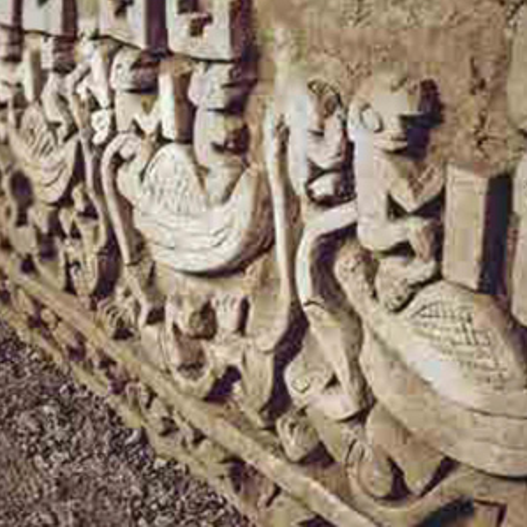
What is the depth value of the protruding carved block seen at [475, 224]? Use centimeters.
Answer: 209.6 centimeters
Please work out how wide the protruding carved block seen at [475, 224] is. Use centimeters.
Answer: 8.3 centimeters
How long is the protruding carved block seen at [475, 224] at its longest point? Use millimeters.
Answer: 178 millimeters
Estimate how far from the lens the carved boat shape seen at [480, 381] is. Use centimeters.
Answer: 214.9 centimeters
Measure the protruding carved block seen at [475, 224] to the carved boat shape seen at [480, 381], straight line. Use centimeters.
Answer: 23.4 centimeters
